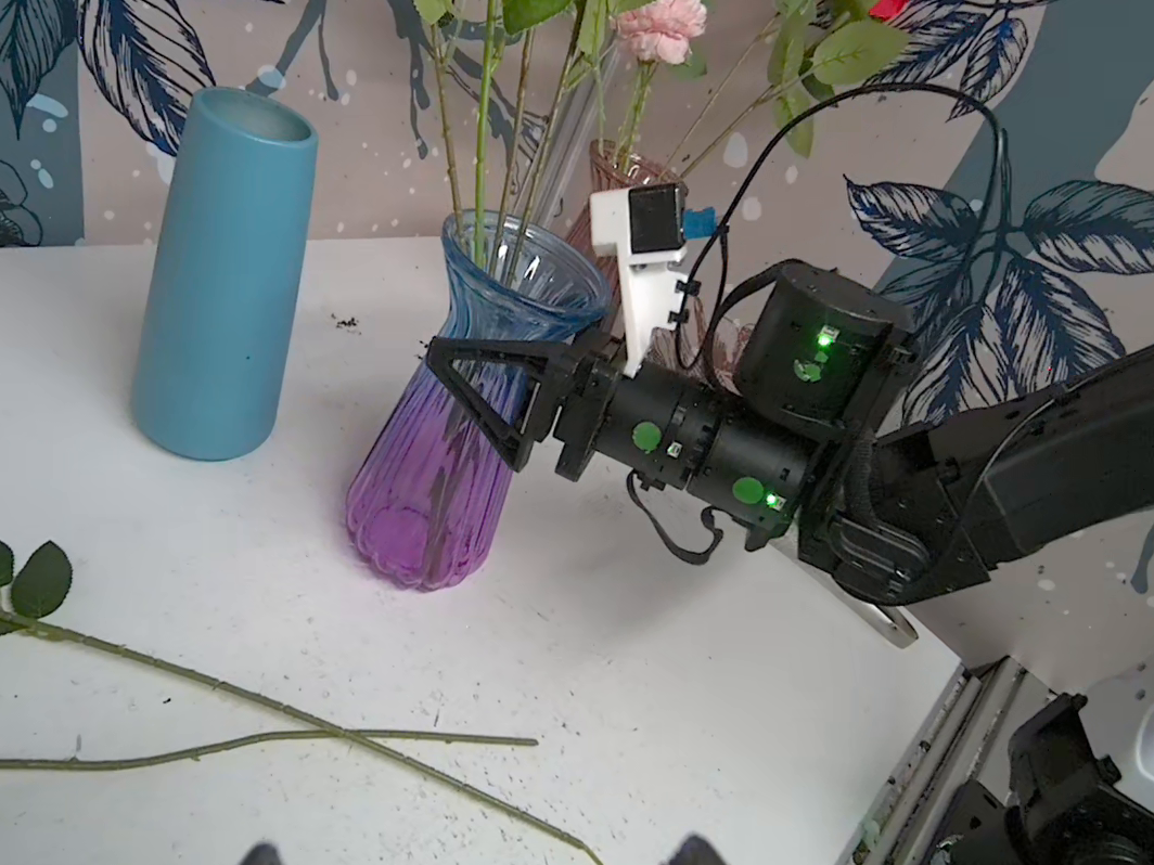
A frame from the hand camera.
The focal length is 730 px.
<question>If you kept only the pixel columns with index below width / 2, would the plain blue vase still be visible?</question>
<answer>yes</answer>
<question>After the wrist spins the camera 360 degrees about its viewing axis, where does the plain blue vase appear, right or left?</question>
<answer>left</answer>
